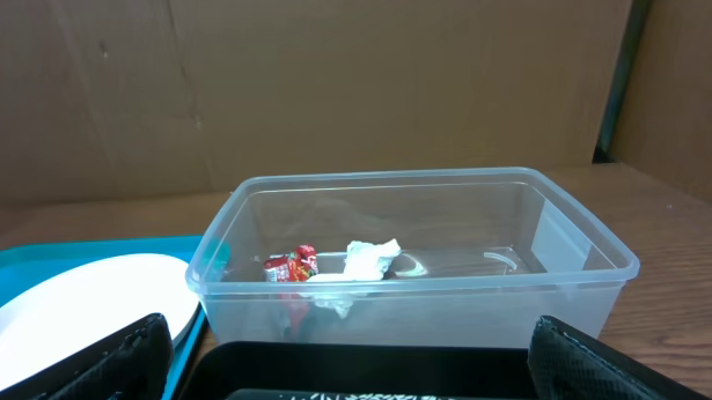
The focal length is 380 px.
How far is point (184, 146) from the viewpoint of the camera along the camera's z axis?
56.8 centimetres

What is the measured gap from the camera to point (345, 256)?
1.382 feet

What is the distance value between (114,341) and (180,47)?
52.8 cm

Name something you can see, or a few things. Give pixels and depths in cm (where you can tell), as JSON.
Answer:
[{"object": "plate", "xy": [86, 297], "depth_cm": 37.7}, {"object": "black tray", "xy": [364, 367], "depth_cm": 25.5}, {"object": "clear tub", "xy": [421, 303]}]

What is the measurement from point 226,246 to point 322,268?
0.118 metres

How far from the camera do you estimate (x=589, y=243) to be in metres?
0.288

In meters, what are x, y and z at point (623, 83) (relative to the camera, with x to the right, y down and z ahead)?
(0.415, -0.181, 0.585)

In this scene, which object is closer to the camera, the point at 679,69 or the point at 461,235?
the point at 461,235

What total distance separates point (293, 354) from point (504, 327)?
0.484 feet

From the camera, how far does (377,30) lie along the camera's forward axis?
0.517 metres

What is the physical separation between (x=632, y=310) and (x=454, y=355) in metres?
0.192

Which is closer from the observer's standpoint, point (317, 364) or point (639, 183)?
point (317, 364)

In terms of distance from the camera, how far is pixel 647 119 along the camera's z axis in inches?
22.11

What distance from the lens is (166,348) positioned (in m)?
0.093

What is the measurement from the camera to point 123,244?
1.468 feet

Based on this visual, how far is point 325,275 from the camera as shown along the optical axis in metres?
0.371

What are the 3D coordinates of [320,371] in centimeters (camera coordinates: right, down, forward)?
(-2.5, 11.9, 26.0)

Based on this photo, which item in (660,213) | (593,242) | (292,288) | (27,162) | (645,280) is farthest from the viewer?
(27,162)
